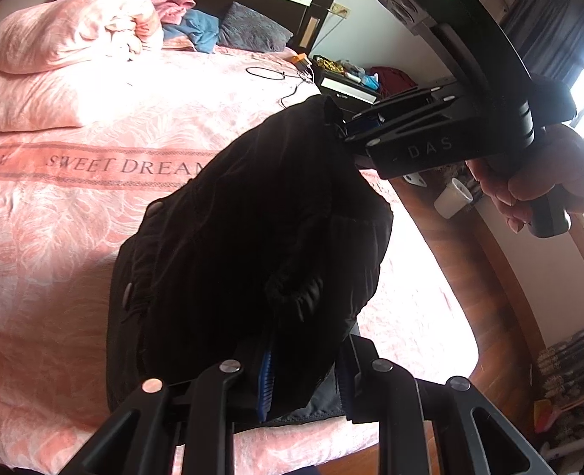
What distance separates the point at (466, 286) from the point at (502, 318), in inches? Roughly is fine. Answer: 19 inches
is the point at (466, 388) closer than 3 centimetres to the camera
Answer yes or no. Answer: no
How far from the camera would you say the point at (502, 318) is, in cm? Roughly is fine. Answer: 140 centimetres
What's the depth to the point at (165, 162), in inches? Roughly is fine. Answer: 19 inches
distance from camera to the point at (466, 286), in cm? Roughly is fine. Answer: 144 centimetres
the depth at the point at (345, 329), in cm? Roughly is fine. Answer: 9 centimetres
